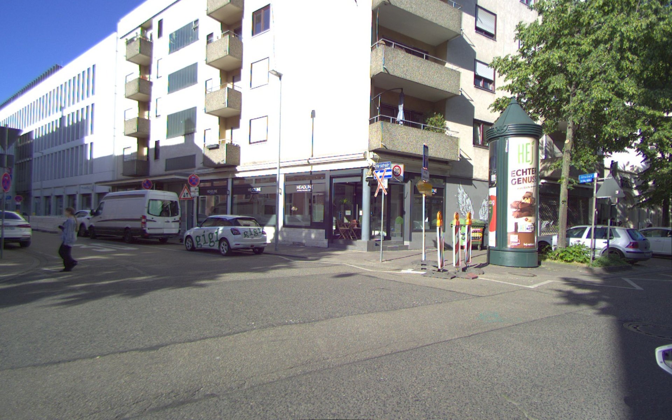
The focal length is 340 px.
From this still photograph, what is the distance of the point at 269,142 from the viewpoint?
17933mm

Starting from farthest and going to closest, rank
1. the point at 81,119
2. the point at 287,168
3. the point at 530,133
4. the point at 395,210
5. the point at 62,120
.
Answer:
the point at 62,120 → the point at 81,119 → the point at 395,210 → the point at 287,168 → the point at 530,133

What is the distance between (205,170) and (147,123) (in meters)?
8.63

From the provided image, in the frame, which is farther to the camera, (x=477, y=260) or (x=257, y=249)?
(x=257, y=249)

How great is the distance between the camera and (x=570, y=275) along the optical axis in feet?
31.8

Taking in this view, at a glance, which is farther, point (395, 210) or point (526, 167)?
point (395, 210)

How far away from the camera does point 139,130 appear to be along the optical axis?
25.1 meters

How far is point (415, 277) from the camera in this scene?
8.86 m

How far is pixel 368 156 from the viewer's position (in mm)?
14475

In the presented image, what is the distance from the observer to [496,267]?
10.7 metres

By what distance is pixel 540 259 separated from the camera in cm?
1283

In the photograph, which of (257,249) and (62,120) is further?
(62,120)

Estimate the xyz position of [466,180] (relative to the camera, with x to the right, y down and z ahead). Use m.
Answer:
(6.50, -1.56, 17.58)

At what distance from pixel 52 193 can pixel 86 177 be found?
31.8ft

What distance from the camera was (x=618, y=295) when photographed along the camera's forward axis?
707cm

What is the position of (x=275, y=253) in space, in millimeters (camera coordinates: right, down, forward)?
(-2500, 1539, 13621)

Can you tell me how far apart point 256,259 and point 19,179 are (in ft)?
173

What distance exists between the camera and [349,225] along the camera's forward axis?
54.8 feet

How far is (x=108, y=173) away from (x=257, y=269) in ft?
87.3

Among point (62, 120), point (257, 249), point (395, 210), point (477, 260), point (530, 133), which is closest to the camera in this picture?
point (530, 133)

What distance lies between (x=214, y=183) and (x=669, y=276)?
2239cm

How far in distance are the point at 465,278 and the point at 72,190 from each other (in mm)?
39351

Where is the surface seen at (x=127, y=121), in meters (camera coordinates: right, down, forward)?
(-15.71, -6.51, 25.65)
